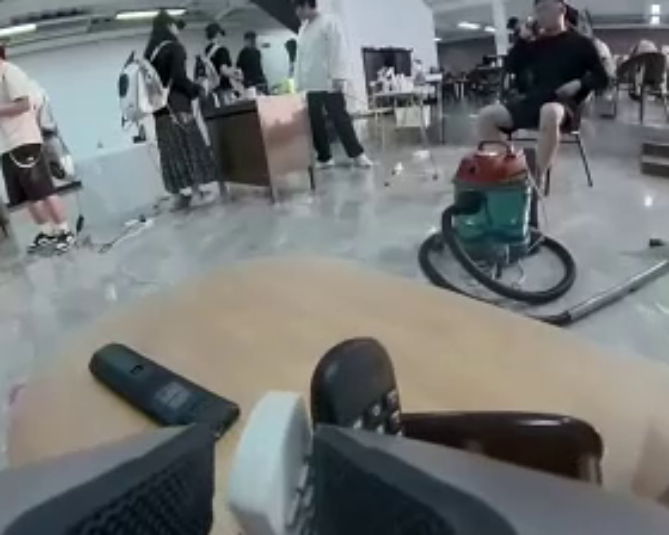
Of the two, the point at <115, 48> and the vacuum cleaner at <500, 232>, which is closest to the camera?
[A] the point at <115, 48>
[B] the vacuum cleaner at <500, 232>
Answer:
B
How far apart, point to point, are the point at <84, 359> and the point at <378, 225>?
[A] 1.74 metres
[B] 3.20 metres
Answer:
A
What's the range from the camera to the point at <495, 130>?
[A] 1.52 metres
[B] 3.31 metres
[C] 2.24 metres
[D] 4.88 metres
Answer:
C
Which of these is closer to the viewer: the point at <84, 359> or the point at <378, 225>?
[A] the point at <84, 359>
[B] the point at <378, 225>
Answer:
A
Who is nearer to the camera, the point at <20, 254> or the point at <235, 443>?
[A] the point at <20, 254>
[B] the point at <235, 443>
Answer:
B
Using depth, how far is the point at <115, 48> from the vacuum cleaner at <500, 232>?
[A] 5.93 metres
[B] 24.19 metres
[C] 9.48 metres
[D] 15.14 metres
Answer:
A
Distance of the point at <350, 189> from the lens?
[A] 2.68 metres
[B] 1.12 metres
[C] 1.73 metres
[D] 4.14 metres
Answer:
A
